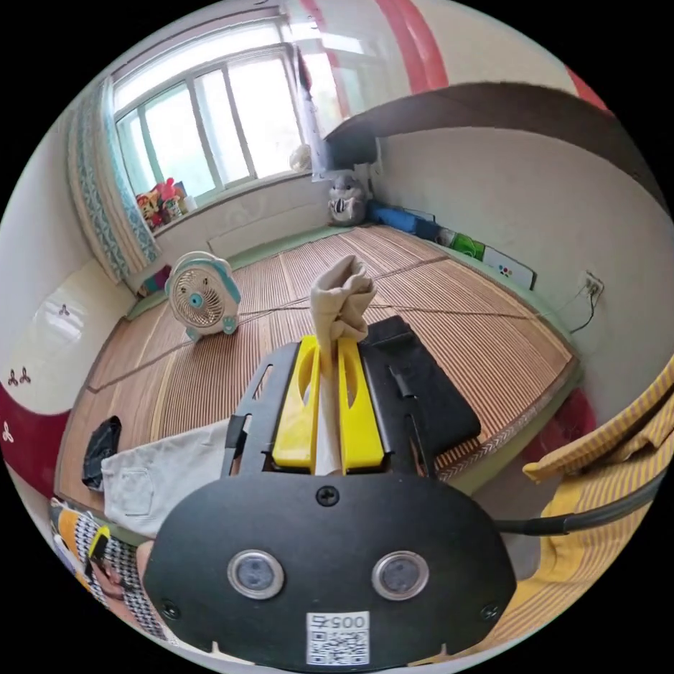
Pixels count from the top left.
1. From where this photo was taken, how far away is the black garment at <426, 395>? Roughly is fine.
around 37 centimetres
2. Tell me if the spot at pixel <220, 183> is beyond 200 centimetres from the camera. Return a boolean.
false
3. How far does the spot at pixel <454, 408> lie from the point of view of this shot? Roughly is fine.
around 33 centimetres
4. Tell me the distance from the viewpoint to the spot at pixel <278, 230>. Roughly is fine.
around 140 centimetres
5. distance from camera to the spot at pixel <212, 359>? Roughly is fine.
around 60 centimetres
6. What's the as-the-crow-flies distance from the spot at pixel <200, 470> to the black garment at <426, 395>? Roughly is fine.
around 51 centimetres
